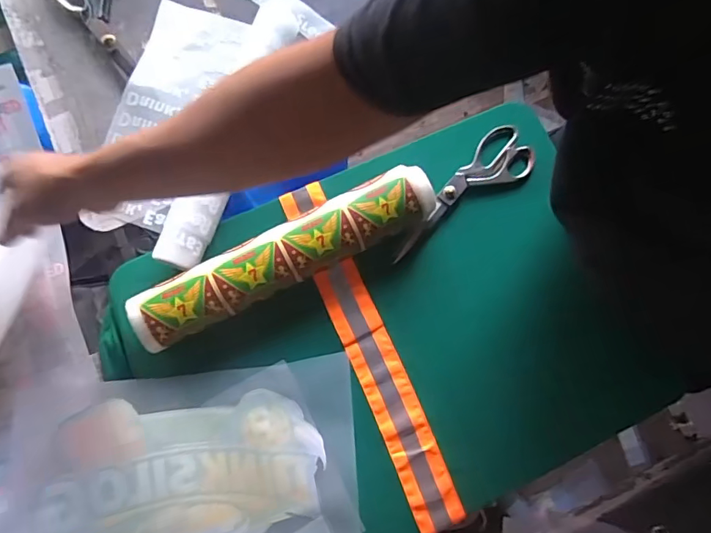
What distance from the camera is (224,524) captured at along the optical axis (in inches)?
19.08

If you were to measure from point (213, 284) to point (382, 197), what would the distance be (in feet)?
0.657

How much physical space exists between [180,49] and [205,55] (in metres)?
0.032

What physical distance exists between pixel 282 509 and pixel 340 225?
0.301 meters

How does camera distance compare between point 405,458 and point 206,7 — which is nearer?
point 405,458

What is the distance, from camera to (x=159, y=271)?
0.546 metres

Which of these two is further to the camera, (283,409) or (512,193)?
(512,193)

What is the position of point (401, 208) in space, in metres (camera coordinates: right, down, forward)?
(0.050, -0.062, 0.520)

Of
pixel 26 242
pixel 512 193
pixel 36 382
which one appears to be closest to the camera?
pixel 26 242

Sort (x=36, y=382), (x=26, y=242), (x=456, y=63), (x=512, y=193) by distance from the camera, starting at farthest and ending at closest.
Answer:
1. (x=512, y=193)
2. (x=36, y=382)
3. (x=26, y=242)
4. (x=456, y=63)

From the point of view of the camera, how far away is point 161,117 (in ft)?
1.891

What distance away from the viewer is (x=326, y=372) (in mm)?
533

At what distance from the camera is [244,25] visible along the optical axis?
2.023ft

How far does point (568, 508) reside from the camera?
51.8cm

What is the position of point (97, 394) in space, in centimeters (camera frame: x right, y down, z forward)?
(-25.6, 12.7, 47.6)

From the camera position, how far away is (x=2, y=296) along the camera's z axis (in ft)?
1.428

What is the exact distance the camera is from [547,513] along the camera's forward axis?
518mm

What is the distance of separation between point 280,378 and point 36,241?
0.271 meters

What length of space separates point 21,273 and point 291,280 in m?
0.248

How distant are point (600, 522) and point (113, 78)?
0.764 m

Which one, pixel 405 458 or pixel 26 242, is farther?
pixel 405 458

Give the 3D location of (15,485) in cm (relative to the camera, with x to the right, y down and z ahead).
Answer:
(-32.2, 20.7, 45.4)

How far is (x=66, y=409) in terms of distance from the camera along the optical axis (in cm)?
46.4
